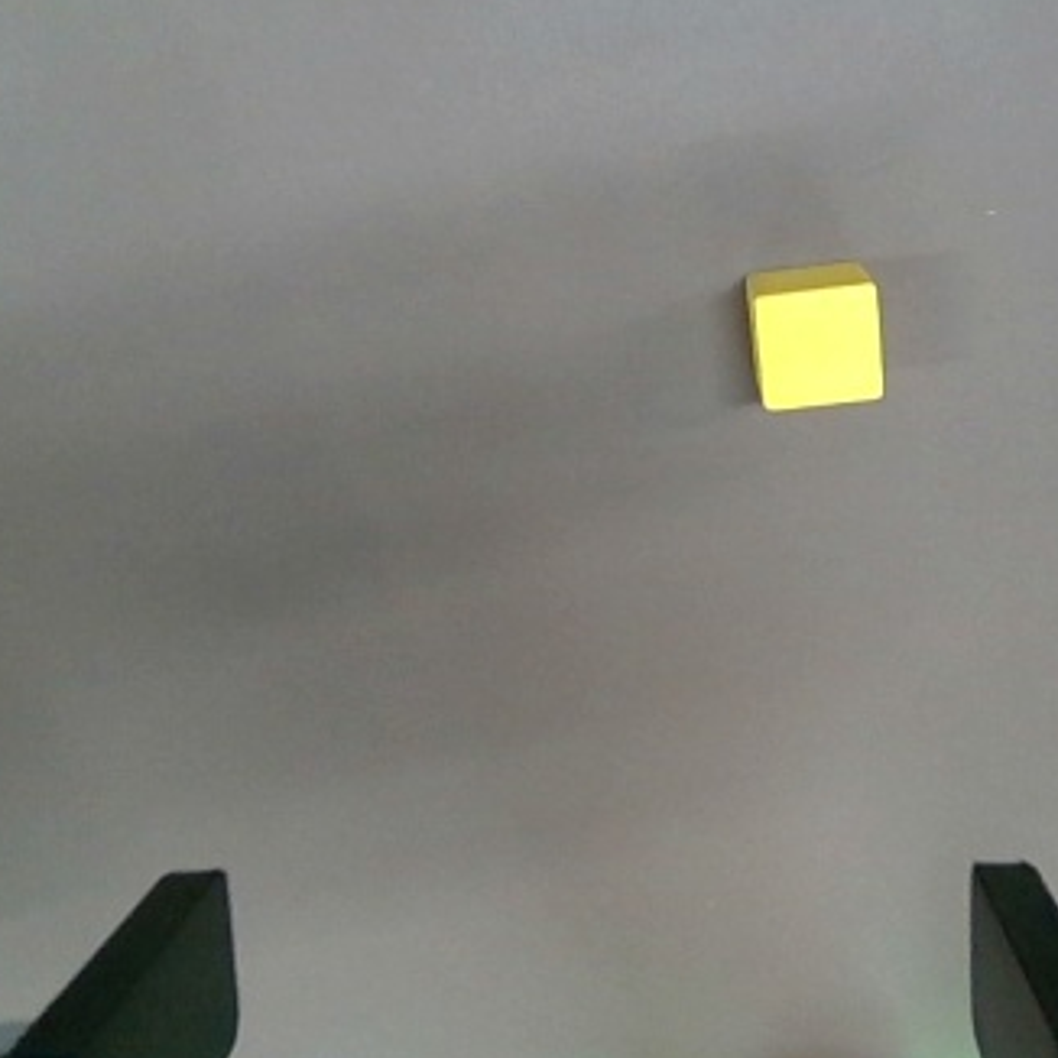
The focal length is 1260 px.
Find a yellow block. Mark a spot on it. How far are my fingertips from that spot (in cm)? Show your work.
Where the fingertips would meet: at (603, 890), depth ≈ 16.4 cm
Yellow block: at (812, 342), depth ≈ 51.0 cm
Forward = object depth − fingertip depth = 51.0 − 16.4 = 34.6 cm
Right of the fingertips ≈ 6.2 cm
Down from the fingertips ≈ -9.7 cm
Straight-line distance = √(forward² + right² + down²) = √(34.6² + 6.2² + (-9.7)²) = 36.5 cm
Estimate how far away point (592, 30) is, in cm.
51.6
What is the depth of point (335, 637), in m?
0.602
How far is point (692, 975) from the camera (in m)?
0.669
